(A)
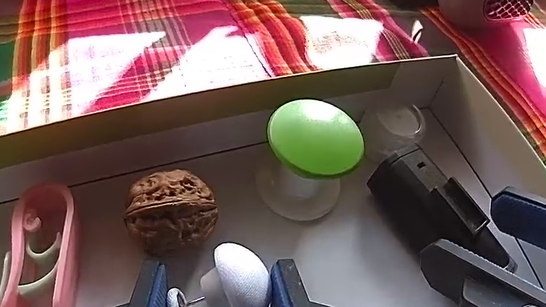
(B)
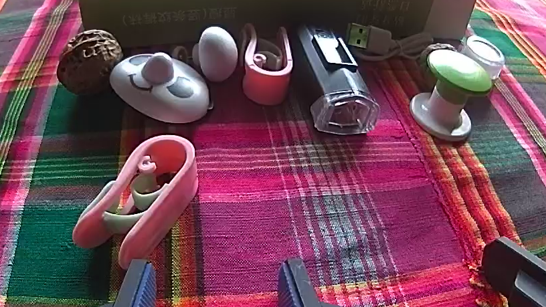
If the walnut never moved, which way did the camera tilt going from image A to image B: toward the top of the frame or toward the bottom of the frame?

Toward the bottom of the frame.

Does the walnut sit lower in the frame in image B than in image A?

No.

